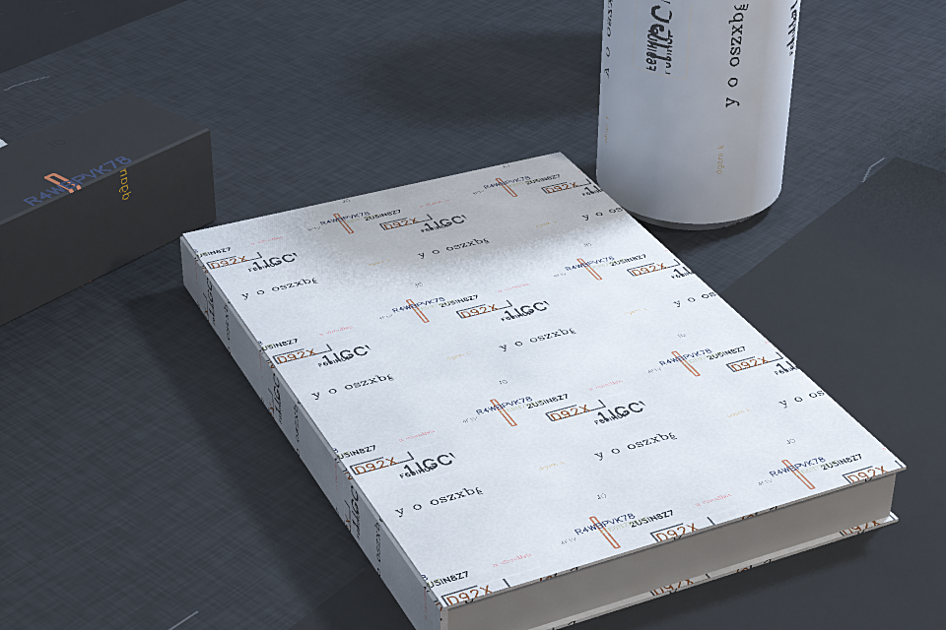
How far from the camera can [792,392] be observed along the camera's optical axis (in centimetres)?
57.4

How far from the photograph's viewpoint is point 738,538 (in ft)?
1.74

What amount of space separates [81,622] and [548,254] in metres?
0.20

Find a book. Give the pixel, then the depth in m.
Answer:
(529,398), 0.570 m

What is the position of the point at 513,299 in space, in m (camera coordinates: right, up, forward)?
(0.013, 0.005, 0.616)

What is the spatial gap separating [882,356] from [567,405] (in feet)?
0.39

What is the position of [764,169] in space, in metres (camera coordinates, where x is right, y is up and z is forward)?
(0.101, 0.050, 0.685)

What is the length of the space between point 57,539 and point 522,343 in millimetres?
149

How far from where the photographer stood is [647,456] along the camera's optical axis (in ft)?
1.79

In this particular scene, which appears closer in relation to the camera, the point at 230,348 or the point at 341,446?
the point at 341,446

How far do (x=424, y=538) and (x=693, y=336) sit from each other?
0.13 m

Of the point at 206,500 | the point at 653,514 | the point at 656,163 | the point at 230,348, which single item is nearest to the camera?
the point at 653,514

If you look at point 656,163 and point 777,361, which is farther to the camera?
point 656,163

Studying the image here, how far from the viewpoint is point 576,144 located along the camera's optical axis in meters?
0.75

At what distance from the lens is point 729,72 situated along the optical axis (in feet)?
2.15

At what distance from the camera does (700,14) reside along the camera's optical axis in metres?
0.65

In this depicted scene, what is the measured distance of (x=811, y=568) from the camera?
1.759 feet

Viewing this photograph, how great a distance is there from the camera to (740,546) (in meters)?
0.53
